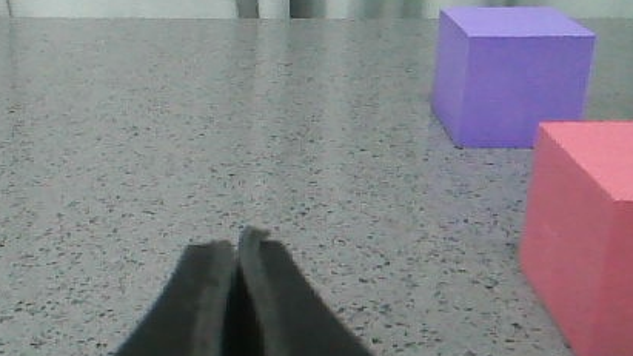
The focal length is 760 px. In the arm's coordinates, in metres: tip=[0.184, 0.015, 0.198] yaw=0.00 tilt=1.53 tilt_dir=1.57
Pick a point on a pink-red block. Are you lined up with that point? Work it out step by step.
Pink-red block: at (622, 236)
Going straight down, the gripper lands: below the image
Gap right in the image ~ 0.114 m
Gap up in the image ~ 0.095 m
Image right, in the arm's axes = (cos(yaw), sin(yaw)) = (cos(0.00), sin(0.00)) = (1.000, 0.000)
Image up, in the arm's axes = (-sin(yaw), cos(yaw)) = (0.000, 1.000)
Move = gap right * image right + gap up * image up = 0.114 * (1.000, 0.000) + 0.095 * (0.000, 1.000) = (0.114, 0.095) m
Target = tip + move = (0.184, 0.015) + (0.114, 0.095) = (0.298, 0.110) m
Distance to move = sqrt(0.114**2 + 0.095**2) = 0.148 m
Lined up (within 0.02 m)? 0.148 >= 0.02, so no
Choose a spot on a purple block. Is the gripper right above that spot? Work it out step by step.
Purple block: at (513, 65)
Going straight down, the gripper lands: below the image
Gap right in the image ~ 0.141 m
Gap up in the image ~ 0.259 m
Image right, in the arm's axes = (cos(yaw), sin(yaw)) = (cos(0.00), sin(0.00)) = (1.000, 0.000)
Image up, in the arm's axes = (-sin(yaw), cos(yaw)) = (0.000, 1.000)
Move = gap right * image right + gap up * image up = 0.141 * (1.000, 0.000) + 0.259 * (0.000, 1.000) = (0.141, 0.259) m
Target = tip + move = (0.184, 0.015) + (0.141, 0.259) = (0.325, 0.274) m
Distance to move = sqrt(0.141**2 + 0.259**2) = 0.295 m
Lined up (within 0.02 m)? 0.295 >= 0.02, so no
